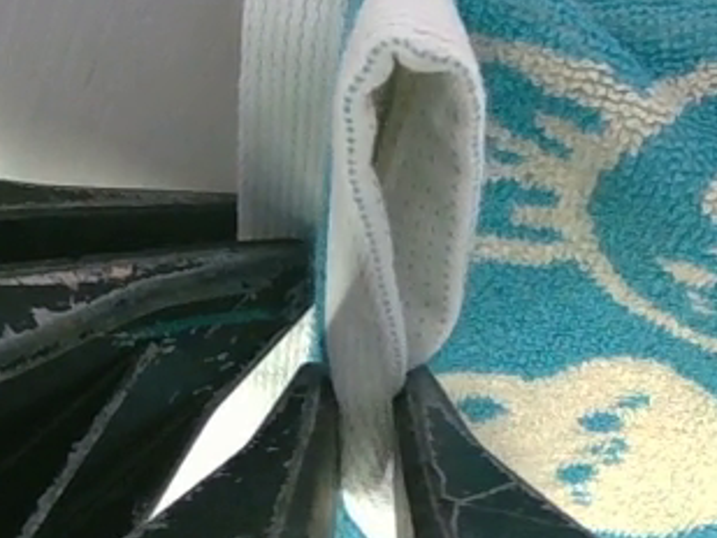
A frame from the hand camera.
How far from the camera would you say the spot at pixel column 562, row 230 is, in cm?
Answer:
Depth: 15.0 centimetres.
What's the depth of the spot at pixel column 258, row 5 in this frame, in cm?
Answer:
It's roughly 14.0 centimetres from the lens.
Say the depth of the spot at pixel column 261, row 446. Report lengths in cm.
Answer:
I'd estimate 10.7 centimetres.
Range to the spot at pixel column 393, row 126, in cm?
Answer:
Its depth is about 13.1 centimetres.
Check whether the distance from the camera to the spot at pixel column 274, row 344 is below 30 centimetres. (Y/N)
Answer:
Y.
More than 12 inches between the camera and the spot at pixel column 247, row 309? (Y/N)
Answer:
N.
